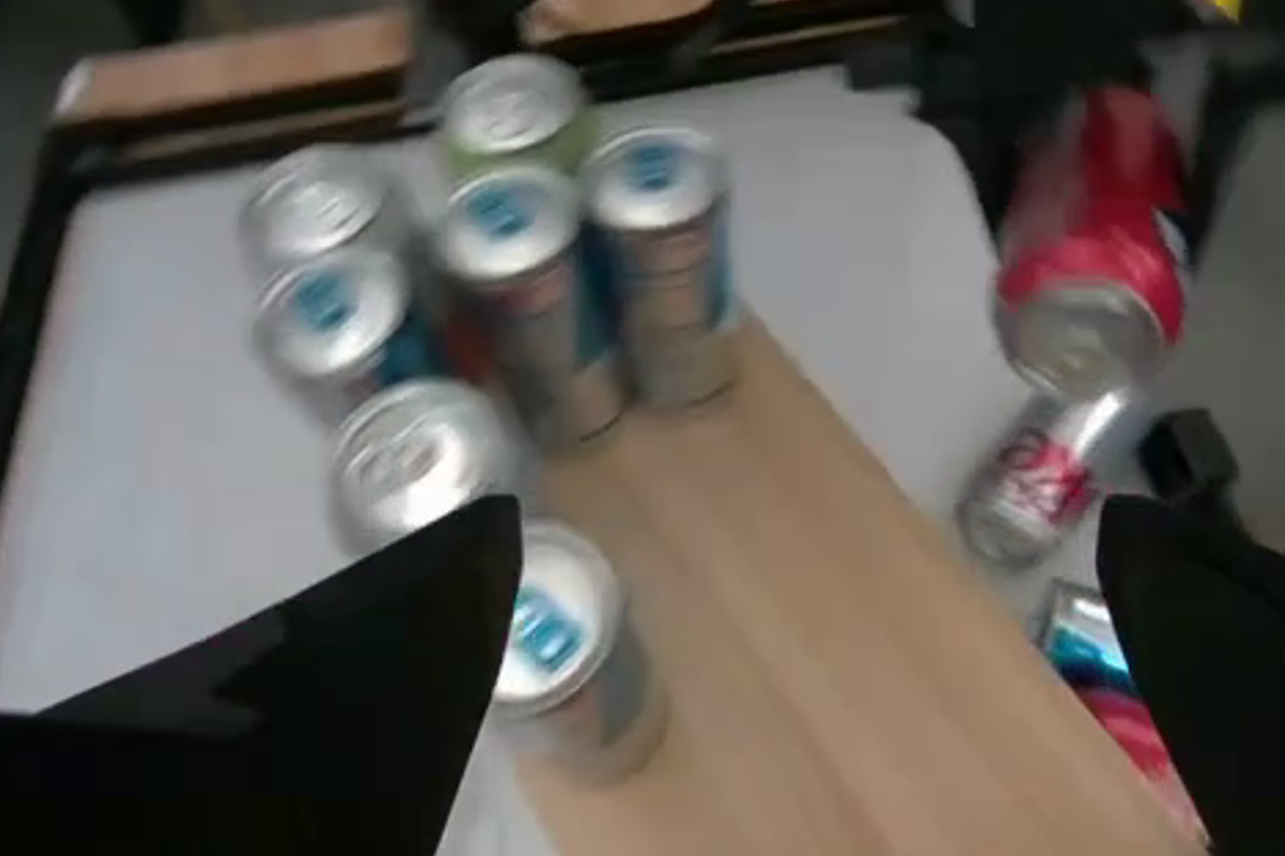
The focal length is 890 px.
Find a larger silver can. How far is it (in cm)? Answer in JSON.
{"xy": [426, 451], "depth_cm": 27.3}
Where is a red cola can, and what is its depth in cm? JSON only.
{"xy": [1091, 242], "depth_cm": 29.9}
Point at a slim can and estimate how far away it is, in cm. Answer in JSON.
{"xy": [512, 226], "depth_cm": 30.5}
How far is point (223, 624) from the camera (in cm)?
52.2
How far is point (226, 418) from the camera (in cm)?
59.6
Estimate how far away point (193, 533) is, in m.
0.553
